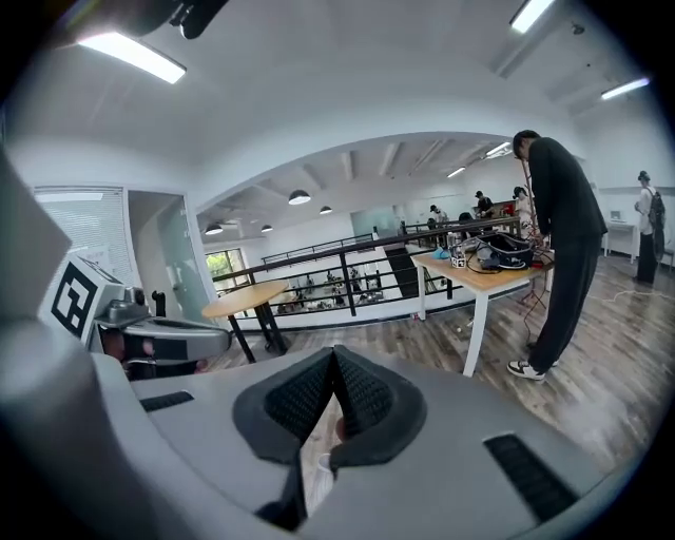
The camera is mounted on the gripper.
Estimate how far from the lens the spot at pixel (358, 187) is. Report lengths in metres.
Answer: It's 6.142 m away.
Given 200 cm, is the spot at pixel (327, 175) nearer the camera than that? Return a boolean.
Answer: False
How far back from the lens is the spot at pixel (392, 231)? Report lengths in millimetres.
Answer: About 6774 mm.
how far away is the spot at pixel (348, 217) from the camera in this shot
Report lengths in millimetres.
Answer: The depth is 6389 mm.
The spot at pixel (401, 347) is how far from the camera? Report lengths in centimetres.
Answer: Its depth is about 136.4 cm.
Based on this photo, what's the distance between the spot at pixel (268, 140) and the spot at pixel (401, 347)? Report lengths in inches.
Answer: Estimated: 110.3 in.
